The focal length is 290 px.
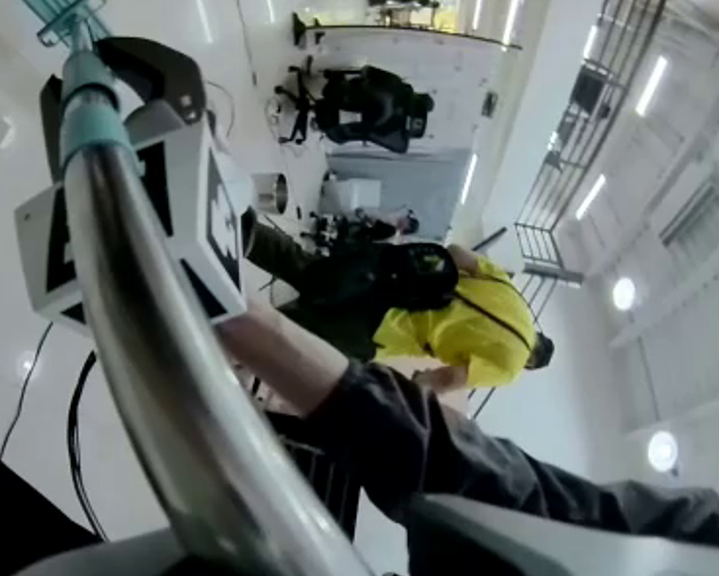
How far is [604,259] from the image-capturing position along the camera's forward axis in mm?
3967

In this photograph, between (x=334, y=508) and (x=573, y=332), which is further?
(x=573, y=332)

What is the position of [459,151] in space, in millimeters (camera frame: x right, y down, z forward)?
(1110, -1569, 3282)

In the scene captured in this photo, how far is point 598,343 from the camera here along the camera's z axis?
143.33 inches

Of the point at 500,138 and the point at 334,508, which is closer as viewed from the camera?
the point at 334,508

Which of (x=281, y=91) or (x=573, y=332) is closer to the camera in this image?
(x=281, y=91)

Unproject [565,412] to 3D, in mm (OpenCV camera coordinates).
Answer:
(2664, 1451, 3115)

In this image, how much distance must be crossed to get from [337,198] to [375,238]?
806 millimetres

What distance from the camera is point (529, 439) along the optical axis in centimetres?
293.3

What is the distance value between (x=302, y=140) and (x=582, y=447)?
4648mm

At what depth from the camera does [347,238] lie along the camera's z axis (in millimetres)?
2945

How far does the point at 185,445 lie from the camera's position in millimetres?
59

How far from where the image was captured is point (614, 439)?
299.9cm

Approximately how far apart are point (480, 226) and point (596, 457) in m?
3.66

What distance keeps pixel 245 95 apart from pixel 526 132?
3.36m

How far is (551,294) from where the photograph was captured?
3.90m

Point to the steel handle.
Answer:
(183, 394)

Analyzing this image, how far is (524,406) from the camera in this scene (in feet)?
10.19
